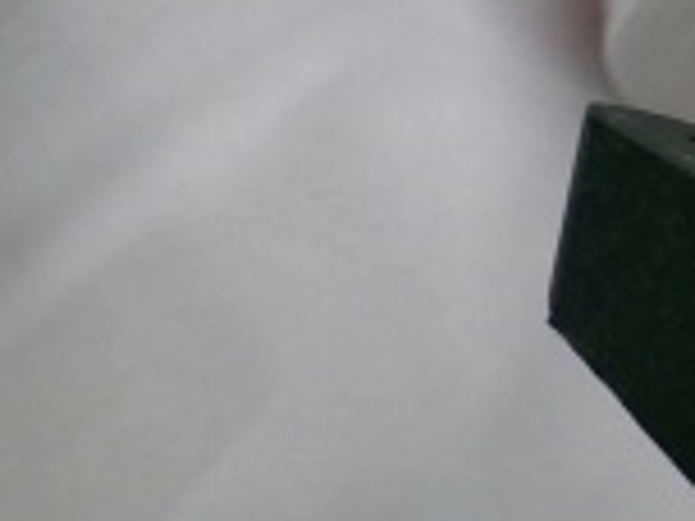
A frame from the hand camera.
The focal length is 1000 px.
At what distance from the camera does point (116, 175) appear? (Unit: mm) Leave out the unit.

134

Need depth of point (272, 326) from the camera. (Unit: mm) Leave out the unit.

136

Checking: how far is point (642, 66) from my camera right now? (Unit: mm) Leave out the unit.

149

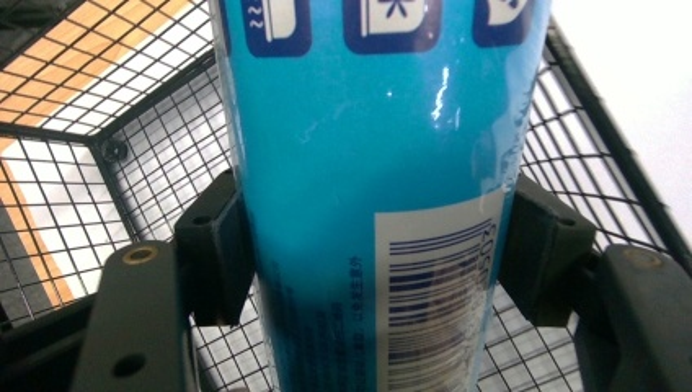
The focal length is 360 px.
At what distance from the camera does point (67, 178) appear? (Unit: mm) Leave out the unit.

218

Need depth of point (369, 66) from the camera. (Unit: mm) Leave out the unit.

41

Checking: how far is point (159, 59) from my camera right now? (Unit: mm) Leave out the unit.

184

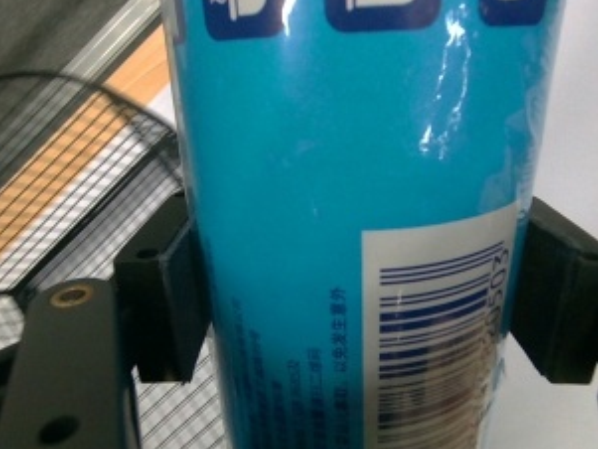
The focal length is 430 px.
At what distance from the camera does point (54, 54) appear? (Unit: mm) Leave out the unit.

1196

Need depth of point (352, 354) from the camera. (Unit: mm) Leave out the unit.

72

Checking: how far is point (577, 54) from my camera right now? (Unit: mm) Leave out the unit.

292

